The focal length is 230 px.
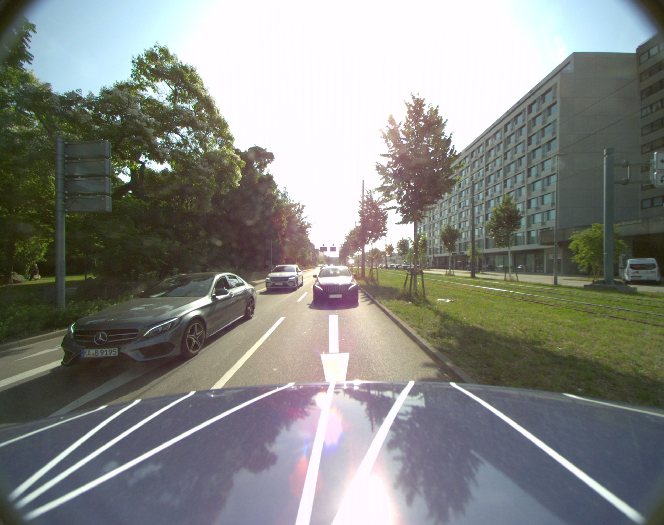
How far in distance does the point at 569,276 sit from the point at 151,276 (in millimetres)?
44993

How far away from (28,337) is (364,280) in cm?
1849

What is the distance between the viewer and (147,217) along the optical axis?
19.0 m

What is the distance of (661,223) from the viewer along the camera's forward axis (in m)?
23.9

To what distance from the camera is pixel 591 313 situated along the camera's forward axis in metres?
7.09

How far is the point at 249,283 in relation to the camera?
20395mm

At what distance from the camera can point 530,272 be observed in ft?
141

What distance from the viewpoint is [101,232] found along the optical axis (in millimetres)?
11546

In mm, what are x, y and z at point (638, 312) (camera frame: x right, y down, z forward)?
(9398, 1466, 7188)

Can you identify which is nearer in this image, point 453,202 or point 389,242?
point 389,242

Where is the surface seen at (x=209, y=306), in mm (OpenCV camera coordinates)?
(-2522, 849, 4767)

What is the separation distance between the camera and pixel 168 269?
12.3m

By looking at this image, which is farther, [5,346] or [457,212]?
[457,212]

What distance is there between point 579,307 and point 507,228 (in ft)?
43.7

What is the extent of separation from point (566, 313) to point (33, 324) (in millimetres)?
14613

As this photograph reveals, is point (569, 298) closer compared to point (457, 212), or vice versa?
point (569, 298)

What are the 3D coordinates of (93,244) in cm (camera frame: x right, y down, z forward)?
(-1166, -99, 1134)

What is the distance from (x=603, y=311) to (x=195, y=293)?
12420 millimetres

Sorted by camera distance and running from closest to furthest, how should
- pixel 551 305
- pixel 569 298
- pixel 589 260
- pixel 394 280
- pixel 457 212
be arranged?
pixel 551 305, pixel 569 298, pixel 394 280, pixel 589 260, pixel 457 212

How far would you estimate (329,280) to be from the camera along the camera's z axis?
33.5 ft

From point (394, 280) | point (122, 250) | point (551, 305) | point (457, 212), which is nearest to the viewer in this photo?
point (551, 305)

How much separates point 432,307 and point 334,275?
176 inches

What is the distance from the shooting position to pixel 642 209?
3517 centimetres
